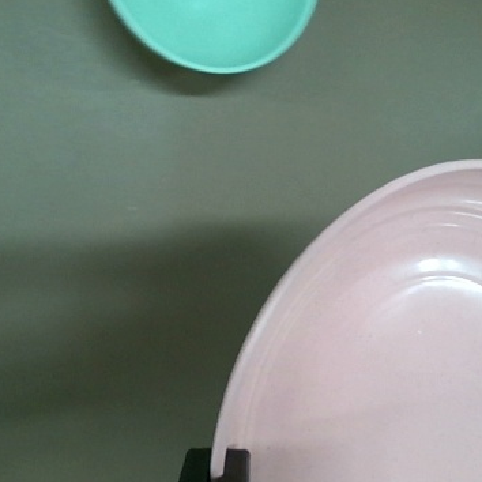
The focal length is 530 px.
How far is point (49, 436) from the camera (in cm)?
37.0
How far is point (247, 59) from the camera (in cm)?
33.7
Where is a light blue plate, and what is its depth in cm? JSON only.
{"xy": [219, 10], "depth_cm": 34.6}
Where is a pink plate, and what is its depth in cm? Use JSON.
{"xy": [443, 390], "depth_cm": 18.6}
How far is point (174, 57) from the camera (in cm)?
31.3
